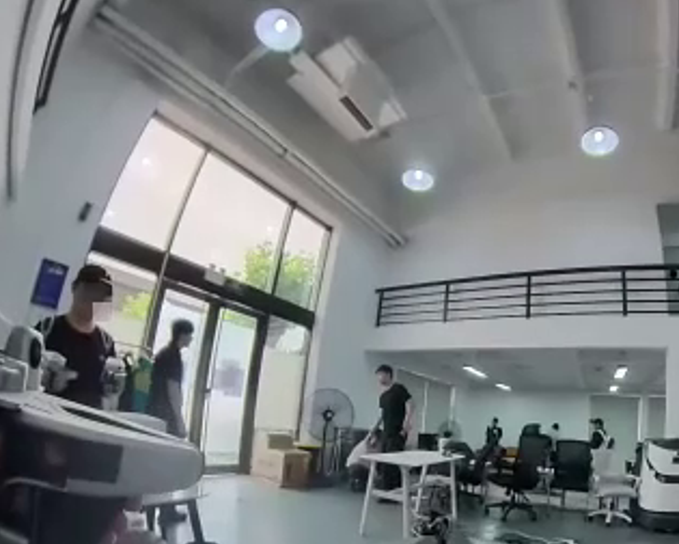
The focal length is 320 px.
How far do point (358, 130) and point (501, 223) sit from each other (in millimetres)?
3537

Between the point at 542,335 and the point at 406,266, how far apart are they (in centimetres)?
376.6

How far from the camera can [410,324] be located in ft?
23.066

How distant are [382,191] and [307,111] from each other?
8.481ft

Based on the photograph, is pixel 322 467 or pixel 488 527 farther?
pixel 322 467

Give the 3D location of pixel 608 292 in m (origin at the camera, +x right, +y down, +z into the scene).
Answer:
(4.713, 0.079, 4.639)

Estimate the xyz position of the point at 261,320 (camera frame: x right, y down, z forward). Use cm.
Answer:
(-146.8, 86.1, 636.3)

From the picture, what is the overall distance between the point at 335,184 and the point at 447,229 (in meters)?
2.735

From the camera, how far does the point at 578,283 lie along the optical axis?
16.684 ft

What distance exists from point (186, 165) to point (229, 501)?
17.168ft

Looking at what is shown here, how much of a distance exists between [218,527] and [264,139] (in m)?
6.037

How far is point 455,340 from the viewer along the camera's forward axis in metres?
6.157

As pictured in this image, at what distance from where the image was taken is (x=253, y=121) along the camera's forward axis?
6050 mm

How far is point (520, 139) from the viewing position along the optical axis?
6.525 meters

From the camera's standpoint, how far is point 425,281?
7.455 metres

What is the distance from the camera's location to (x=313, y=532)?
9.469ft

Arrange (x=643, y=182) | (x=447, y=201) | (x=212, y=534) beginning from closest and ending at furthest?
(x=212, y=534)
(x=643, y=182)
(x=447, y=201)

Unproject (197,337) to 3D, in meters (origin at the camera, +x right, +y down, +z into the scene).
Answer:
(-2.394, 0.979, 5.543)

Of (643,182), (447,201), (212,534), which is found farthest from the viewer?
(447,201)

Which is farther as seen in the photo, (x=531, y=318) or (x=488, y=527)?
(x=531, y=318)

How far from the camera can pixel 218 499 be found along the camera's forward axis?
12.359 ft

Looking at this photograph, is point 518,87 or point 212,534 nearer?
point 212,534

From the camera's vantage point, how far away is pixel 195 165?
5974 mm
